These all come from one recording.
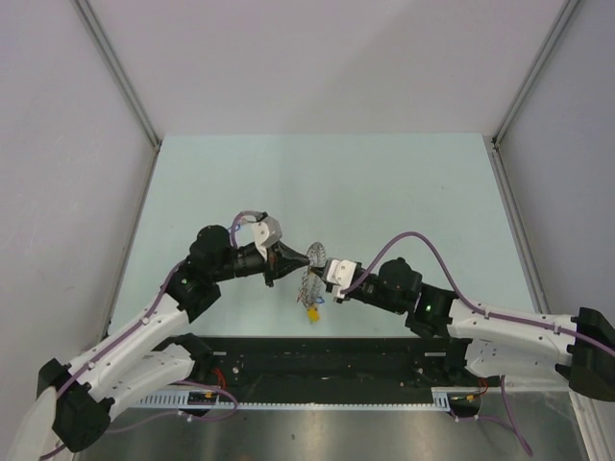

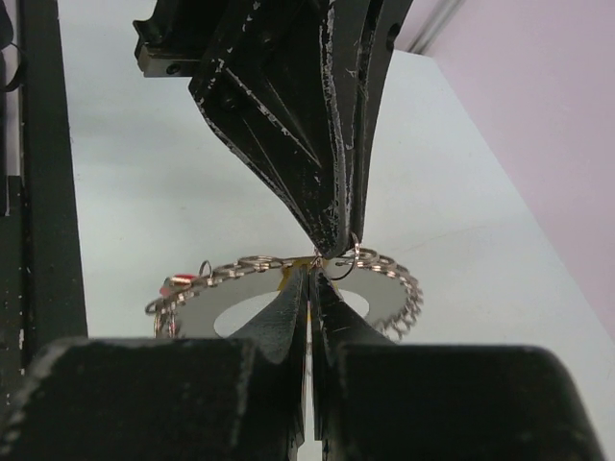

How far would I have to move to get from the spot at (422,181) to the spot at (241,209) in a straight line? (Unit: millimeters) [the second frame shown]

312 mm.

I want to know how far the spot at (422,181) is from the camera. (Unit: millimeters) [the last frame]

593 mm.

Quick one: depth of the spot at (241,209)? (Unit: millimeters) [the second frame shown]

421 mm.

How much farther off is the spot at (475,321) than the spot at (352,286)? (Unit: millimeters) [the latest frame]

296 mm.

